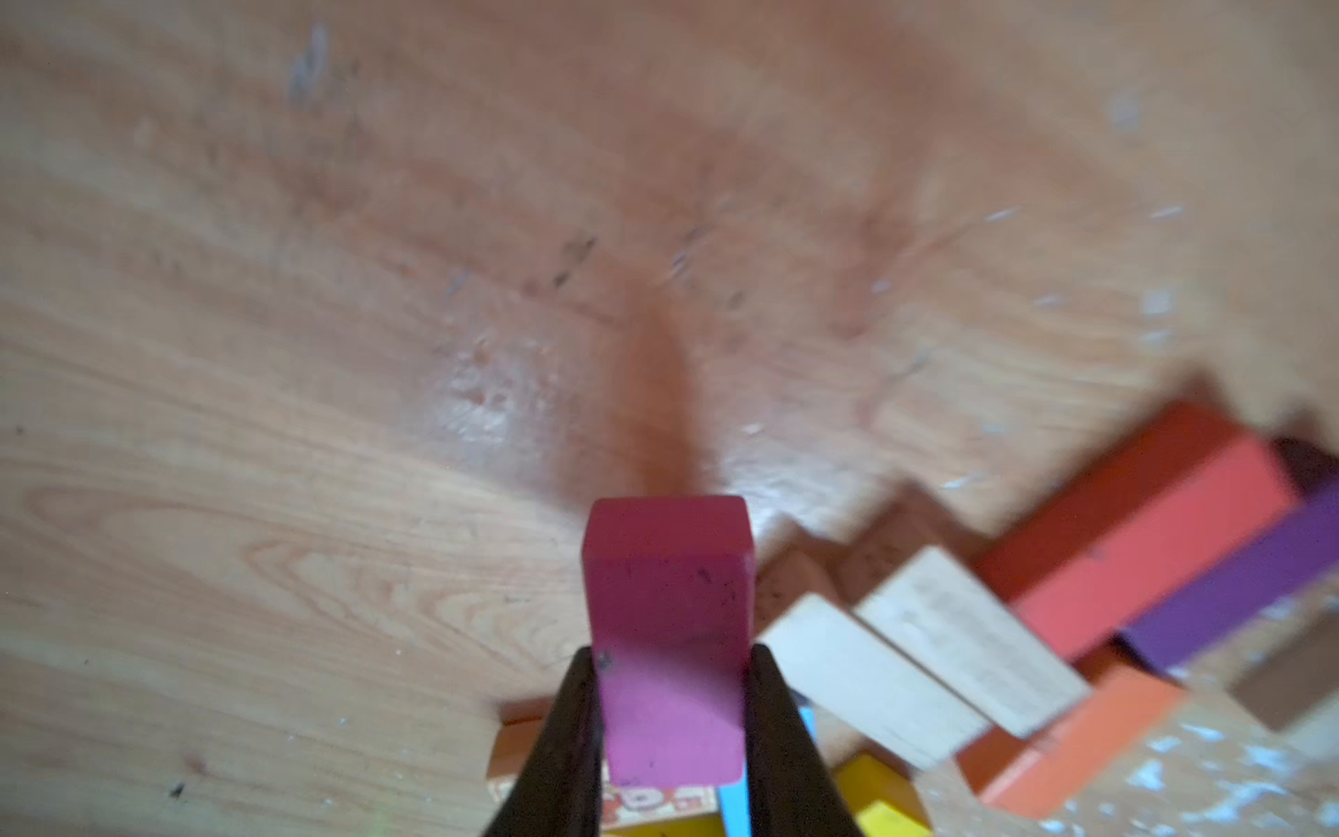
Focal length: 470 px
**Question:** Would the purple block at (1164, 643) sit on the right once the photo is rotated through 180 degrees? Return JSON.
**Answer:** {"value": "no"}

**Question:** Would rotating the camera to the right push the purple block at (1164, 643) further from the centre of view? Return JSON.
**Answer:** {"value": "no"}

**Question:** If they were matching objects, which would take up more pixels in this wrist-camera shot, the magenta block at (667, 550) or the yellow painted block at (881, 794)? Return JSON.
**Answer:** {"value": "the magenta block"}

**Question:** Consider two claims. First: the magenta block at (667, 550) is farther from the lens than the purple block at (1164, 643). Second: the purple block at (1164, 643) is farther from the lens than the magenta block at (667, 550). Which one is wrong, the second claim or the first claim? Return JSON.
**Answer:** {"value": "the first claim"}

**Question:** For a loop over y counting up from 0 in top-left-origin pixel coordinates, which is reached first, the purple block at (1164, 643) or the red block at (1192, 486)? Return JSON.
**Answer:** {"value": "the red block"}

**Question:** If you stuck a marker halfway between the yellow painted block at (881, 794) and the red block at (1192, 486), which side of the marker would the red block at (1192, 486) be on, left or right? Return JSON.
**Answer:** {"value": "right"}

